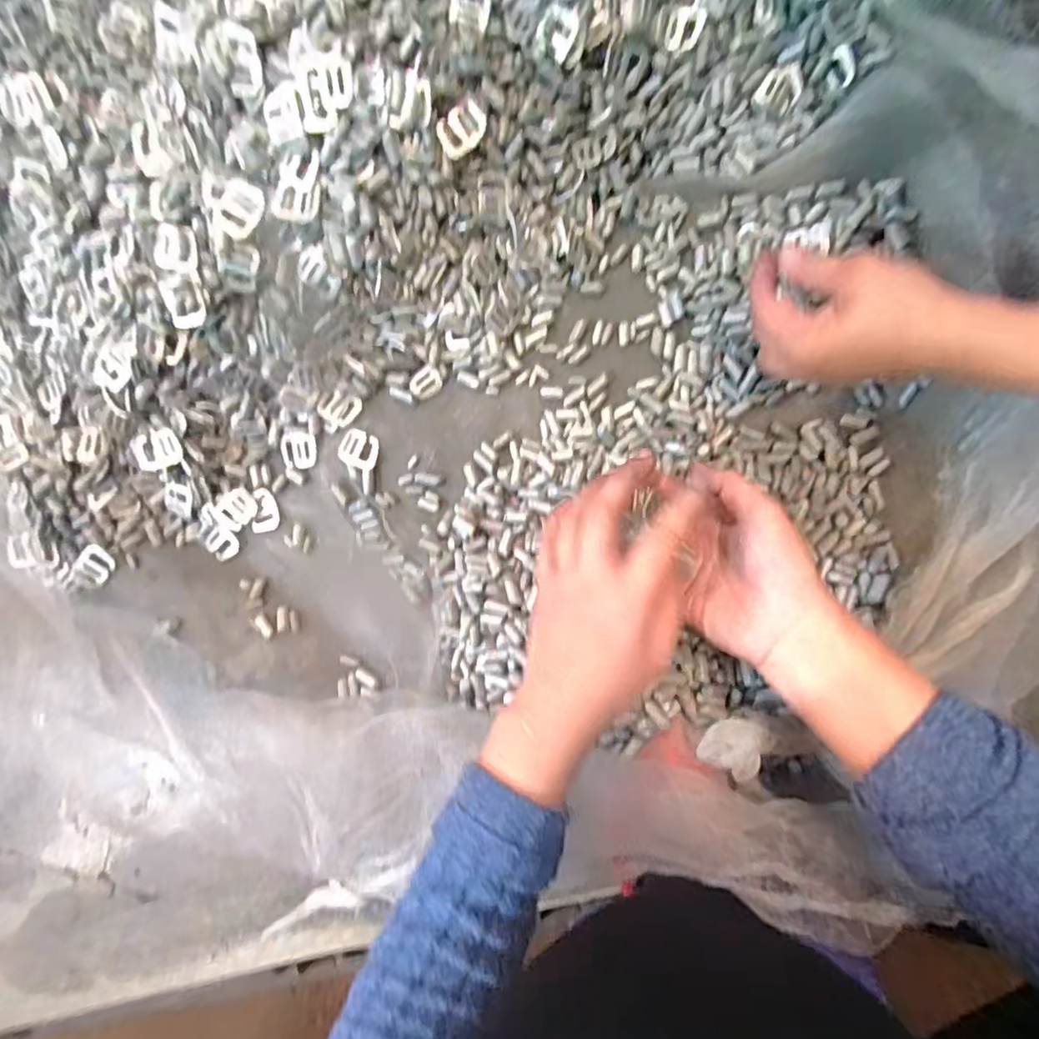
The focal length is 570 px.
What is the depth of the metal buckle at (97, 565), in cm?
49.0
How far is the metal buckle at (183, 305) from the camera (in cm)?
39.6
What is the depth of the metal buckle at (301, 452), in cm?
47.8
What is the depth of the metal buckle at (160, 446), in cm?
45.6
